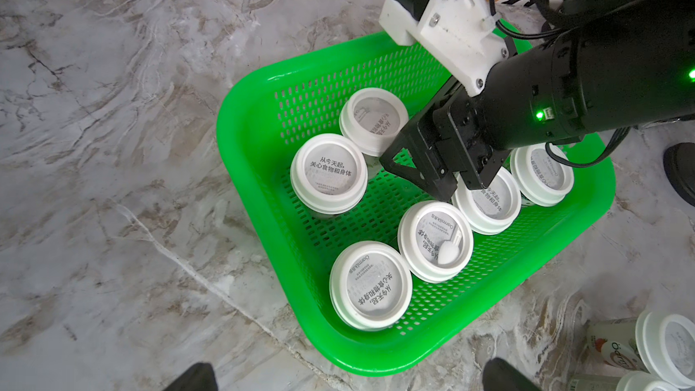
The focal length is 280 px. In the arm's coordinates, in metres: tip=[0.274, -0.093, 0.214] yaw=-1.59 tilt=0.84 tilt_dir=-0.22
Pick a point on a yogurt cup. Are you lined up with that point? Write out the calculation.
Yogurt cup: pixel (657, 343)
Spot straight below the gripper: (315, 350)
Gap right in the image ≈ 0.341 m
Gap up in the image ≈ -0.001 m
Image right, in the arm's axes = (cos(yaw), sin(yaw)) = (cos(-1.59), sin(-1.59)) = (-0.019, -1.000)
Image up, in the arm's axes = (-sin(yaw), cos(yaw)) = (1.000, -0.019)
Move = gap right × image right + gap up × image up = 0.341 × (-0.019, -1.000) + (-0.001) × (1.000, -0.019) = (-0.007, -0.341) m
Goal = tip + move = (0.274, -0.093) + (-0.007, -0.341) = (0.267, -0.434) m
Length of the move = √((-0.007)² + (-0.341)²) = 0.341 m
Lined up (within 0.02 m)? 0.341 ≥ 0.02, so no
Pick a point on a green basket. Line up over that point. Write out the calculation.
Green basket: pixel (285, 102)
Spot straight below the gripper: (315, 350)
Gap right in the image ≈ -0.036 m
Gap up in the image ≈ 0.210 m
Image right, in the arm's axes = (cos(yaw), sin(yaw)) = (cos(-1.59), sin(-1.59)) = (-0.019, -1.000)
Image up, in the arm's axes = (-sin(yaw), cos(yaw)) = (1.000, -0.019)
Move = gap right × image right + gap up × image up = -0.036 × (-0.019, -1.000) + 0.210 × (1.000, -0.019) = (0.211, 0.032) m
Goal = tip + move = (0.274, -0.093) + (0.211, 0.032) = (0.485, -0.061) m
Length of the move = √(0.211² + 0.032²) = 0.213 m
Lined up before the move (within 0.02 m)? 0.213 ≥ 0.02, so no
